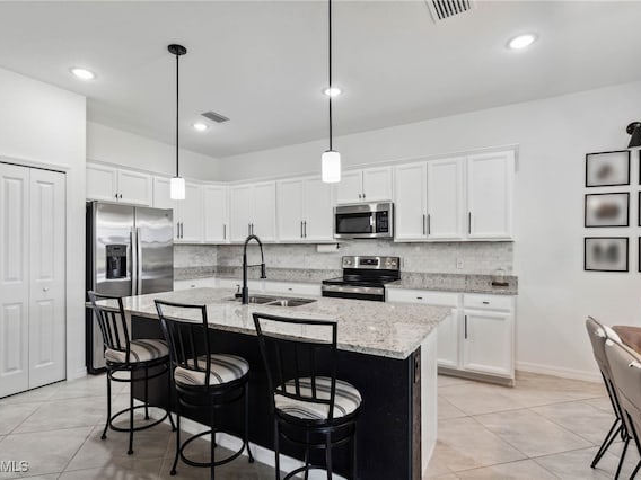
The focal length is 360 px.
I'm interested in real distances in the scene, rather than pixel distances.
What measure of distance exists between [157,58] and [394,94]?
7.16 feet

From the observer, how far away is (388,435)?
1775 mm

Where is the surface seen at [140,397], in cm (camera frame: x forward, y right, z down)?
(287, -147, 128)

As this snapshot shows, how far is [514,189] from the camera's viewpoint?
12.2ft

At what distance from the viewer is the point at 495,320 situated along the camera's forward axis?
138 inches

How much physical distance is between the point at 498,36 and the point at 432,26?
0.52m

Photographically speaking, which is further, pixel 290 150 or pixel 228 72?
pixel 290 150

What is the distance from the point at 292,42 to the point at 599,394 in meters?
3.99

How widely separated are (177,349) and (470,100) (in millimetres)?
3618

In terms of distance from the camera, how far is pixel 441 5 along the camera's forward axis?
2.23 m

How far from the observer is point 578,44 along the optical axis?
2755 millimetres

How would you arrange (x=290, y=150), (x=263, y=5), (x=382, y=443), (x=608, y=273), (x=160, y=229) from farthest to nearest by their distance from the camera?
(x=290, y=150)
(x=160, y=229)
(x=608, y=273)
(x=263, y=5)
(x=382, y=443)

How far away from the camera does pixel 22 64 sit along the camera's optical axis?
9.77 feet

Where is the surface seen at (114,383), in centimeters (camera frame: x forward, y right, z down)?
(349, -205, 143)

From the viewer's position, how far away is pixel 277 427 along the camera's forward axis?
1729mm

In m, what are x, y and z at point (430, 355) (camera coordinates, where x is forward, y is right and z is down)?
(2.17, 0.66, 0.70)

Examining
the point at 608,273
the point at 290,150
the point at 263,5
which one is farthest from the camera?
the point at 290,150

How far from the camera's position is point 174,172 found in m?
5.36

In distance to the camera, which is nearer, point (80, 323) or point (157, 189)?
point (80, 323)

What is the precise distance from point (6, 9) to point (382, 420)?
3414 mm

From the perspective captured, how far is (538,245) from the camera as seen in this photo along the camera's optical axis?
3828 millimetres

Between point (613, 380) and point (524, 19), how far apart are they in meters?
2.25

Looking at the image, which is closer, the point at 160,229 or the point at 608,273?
the point at 608,273
